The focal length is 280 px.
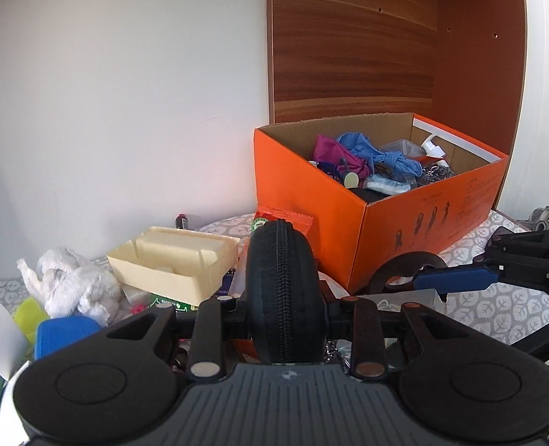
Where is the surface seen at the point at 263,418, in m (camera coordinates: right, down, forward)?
(-0.002, 0.038, 0.046)

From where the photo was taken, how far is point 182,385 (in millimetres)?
58

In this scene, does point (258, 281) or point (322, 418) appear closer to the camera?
point (322, 418)

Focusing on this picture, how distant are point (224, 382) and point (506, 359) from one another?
0.244ft

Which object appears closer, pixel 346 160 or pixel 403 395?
pixel 403 395

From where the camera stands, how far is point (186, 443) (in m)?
0.04

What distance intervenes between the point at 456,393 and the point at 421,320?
3.8 centimetres

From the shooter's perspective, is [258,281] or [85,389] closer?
[85,389]

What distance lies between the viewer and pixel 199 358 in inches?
2.67

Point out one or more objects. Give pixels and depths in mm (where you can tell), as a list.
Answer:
- round black zippered case (283, 279): 103 mm
- orange cardboard box (311, 204)
- cream plastic tray (175, 264)

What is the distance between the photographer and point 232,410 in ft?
0.16

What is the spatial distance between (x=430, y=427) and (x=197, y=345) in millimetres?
63

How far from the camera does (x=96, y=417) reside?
4.0cm

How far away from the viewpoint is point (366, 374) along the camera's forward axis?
0.06 meters

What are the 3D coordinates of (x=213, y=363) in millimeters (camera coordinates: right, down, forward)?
(-16, 36, 66)

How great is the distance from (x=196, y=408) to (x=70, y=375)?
1.39 inches

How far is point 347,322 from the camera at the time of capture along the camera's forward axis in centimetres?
10.0

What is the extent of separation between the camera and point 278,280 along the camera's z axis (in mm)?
103
